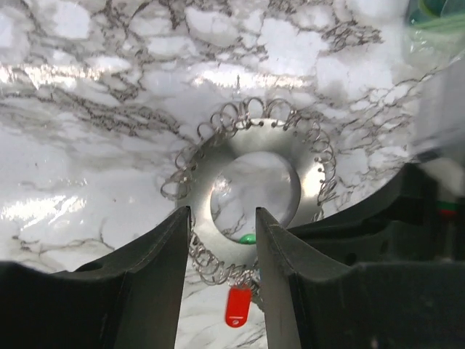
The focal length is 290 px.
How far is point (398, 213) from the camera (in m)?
0.152
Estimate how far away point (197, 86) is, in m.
0.210
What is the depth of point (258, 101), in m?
0.232
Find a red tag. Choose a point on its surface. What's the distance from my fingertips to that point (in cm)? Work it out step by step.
Where the fingertips would meet: at (222, 213), depth ≈ 14.9 cm
Red tag: at (240, 298), depth ≈ 27.6 cm
Ahead = object depth - fingertip depth = 27.6 - 14.9 = 12.7 cm
Right of the fingertips ≈ 1.2 cm
Down from the fingertips ≈ 9.9 cm
Straight-line distance = √(ahead² + right² + down²) = √(12.7² + 1.2² + 9.9²) = 16.1 cm
